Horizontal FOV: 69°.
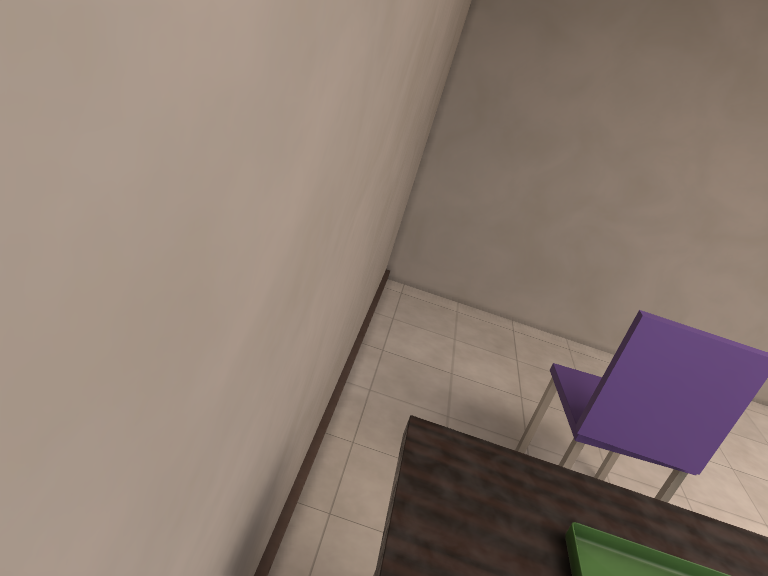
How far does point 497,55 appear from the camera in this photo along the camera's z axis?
9.729 ft

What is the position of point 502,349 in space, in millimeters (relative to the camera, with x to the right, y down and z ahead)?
(667, 346, 3151)

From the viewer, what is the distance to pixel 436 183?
10.756 ft

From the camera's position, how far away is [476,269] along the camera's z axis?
3.444 meters

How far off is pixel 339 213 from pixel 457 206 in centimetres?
253.3

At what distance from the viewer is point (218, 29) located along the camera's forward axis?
0.274m

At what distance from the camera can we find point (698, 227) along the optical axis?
314.3 cm

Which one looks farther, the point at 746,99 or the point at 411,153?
the point at 746,99

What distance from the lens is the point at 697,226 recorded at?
3142mm

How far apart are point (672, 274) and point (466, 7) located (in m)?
1.906

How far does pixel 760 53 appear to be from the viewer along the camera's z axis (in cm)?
277.7

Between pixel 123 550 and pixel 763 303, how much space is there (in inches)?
146.66

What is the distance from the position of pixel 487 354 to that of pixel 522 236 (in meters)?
0.766

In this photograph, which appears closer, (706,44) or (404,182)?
(404,182)

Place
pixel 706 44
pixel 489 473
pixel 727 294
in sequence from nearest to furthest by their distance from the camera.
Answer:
pixel 489 473 → pixel 706 44 → pixel 727 294

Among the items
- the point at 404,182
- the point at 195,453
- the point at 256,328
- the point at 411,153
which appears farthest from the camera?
the point at 404,182

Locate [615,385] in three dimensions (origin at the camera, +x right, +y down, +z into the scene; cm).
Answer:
(69.6, 29.3, 168.2)

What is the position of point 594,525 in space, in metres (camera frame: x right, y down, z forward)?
(0.356, 0.401, 0.946)

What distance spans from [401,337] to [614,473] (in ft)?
3.863

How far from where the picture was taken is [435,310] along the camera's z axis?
10.995 ft

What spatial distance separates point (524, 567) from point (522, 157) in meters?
2.651

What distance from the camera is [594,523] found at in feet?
3.117
